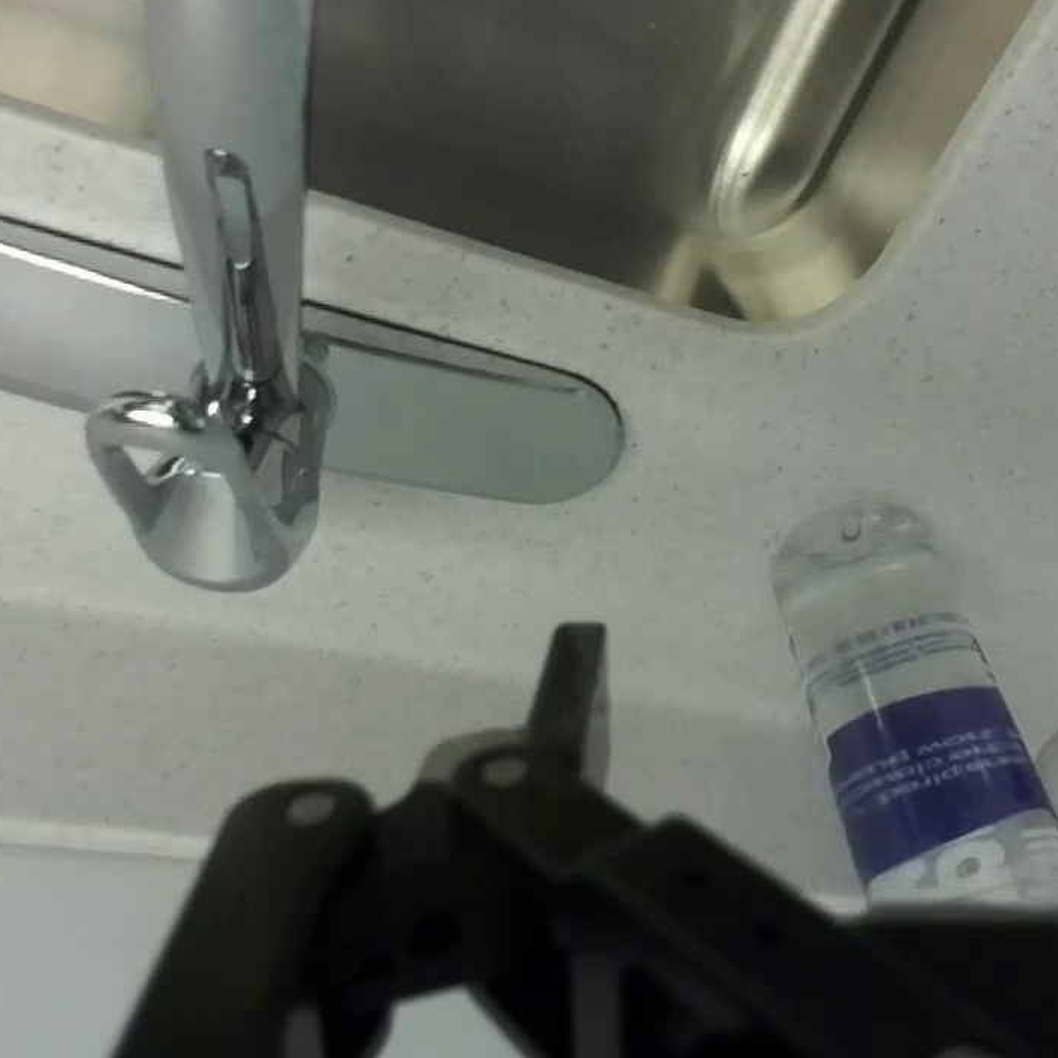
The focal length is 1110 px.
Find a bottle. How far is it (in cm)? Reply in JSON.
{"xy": [951, 826], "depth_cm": 39.1}
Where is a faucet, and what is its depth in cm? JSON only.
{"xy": [227, 436], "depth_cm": 22.7}
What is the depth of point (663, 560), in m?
0.478
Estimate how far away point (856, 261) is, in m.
0.426
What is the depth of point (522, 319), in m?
0.387
